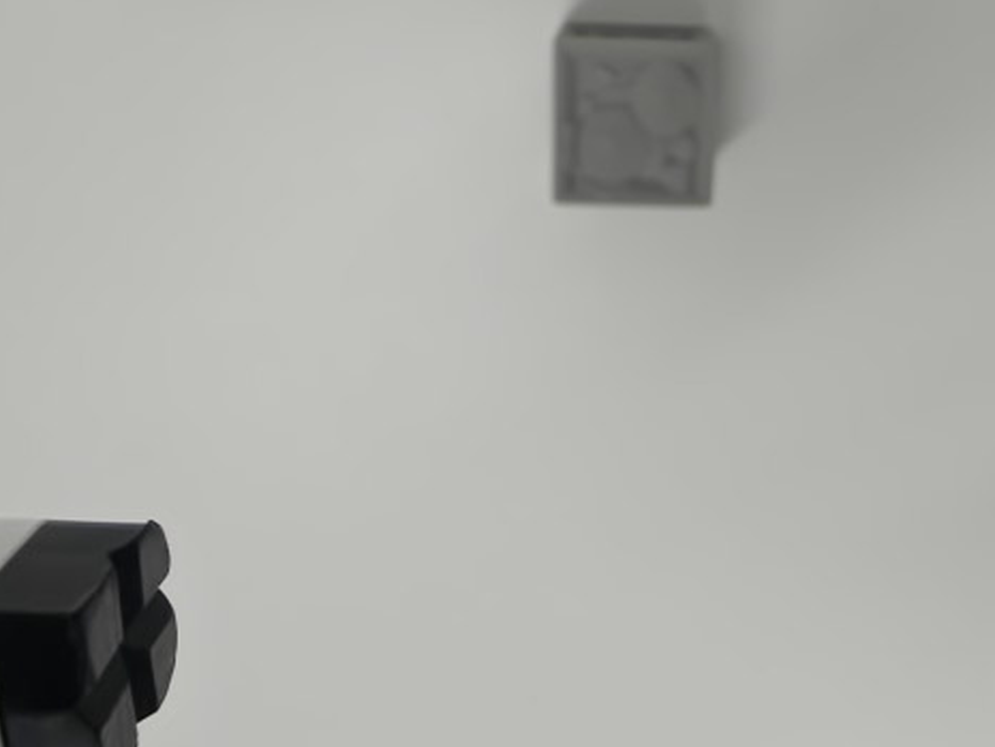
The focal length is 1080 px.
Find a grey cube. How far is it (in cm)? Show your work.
Pixel: (636, 108)
Endpoints: (558, 113), (716, 115)
Size in pixels = sqrt((716 - 558)^2 + (115 - 113)^2) = 158 px
True size: about 5.2 cm
Depth = focal length * true size / size in pixels = 1080 * 5.2 / 158 = 35.5 cm
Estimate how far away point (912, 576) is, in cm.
46.3
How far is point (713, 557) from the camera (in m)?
0.462
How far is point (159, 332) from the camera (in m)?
0.435
